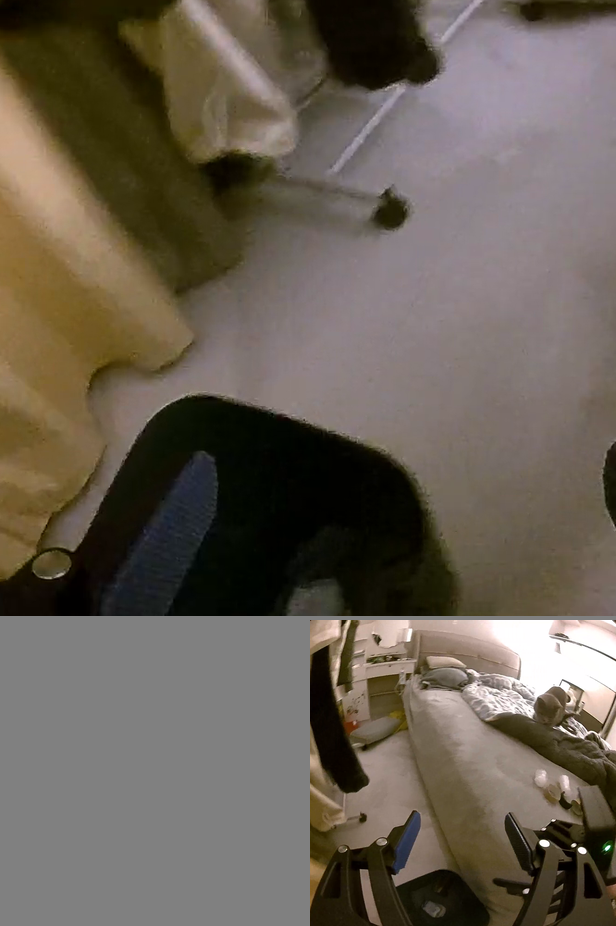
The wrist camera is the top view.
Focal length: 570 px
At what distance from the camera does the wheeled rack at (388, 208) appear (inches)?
Approximately 30.9 inches.
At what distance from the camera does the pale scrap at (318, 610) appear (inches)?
Approximately 19.4 inches.
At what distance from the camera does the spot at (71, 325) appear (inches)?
Approximately 27.5 inches.
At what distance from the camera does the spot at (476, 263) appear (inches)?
Approximately 28.3 inches.
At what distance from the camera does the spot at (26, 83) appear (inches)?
Approximately 21.0 inches.
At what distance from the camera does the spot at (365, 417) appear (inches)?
Approximately 25.6 inches.
